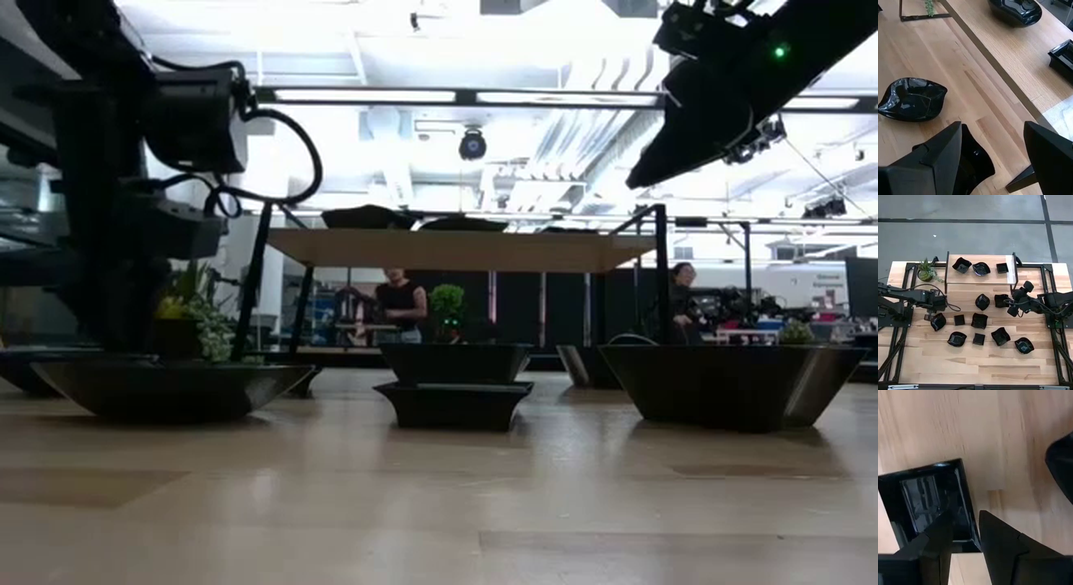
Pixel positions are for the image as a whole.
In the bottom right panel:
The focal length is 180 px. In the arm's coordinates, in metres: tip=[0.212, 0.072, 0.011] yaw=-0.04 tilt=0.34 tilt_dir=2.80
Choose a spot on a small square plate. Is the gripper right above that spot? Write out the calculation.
Small square plate: at (924, 500)
Going straight down, the gripper lands at: (973, 511)
Gap right in the image ≈ -0.035 m
Gap up in the image ≈ 0.006 m
Image right, in the arm's axes = (cos(yaw), sin(yaw)) = (cos(-0.04), sin(-0.04)) = (0.999, -0.040)
Image up, in the arm's axes = (-sin(yaw), cos(yaw)) = (0.040, 0.999)
Move = gap right · image right + gap up · image up = -0.035 · (0.999, -0.040) + 0.006 · (0.040, 0.999) = (-0.035, 0.007) m
New position = tip + move = (0.212, 0.072) + (-0.035, 0.007) = (0.177, 0.079) m
Length of the move = √((-0.035)² + 0.007²) = 0.036 m
Lined up (within 0.02 m)? 0.036 ≥ 0.02, so no
